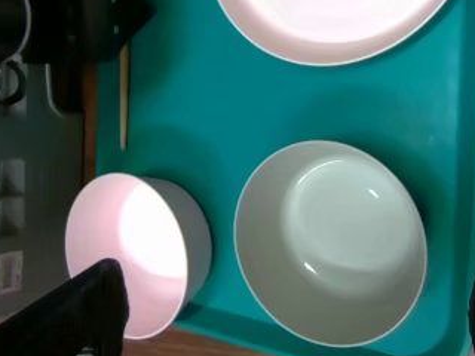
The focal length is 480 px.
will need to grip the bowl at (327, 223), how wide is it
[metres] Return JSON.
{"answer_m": 0.125}
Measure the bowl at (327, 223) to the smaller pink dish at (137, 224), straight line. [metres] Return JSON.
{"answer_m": 0.163}
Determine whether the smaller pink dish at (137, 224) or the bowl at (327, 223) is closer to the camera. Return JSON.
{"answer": "bowl"}
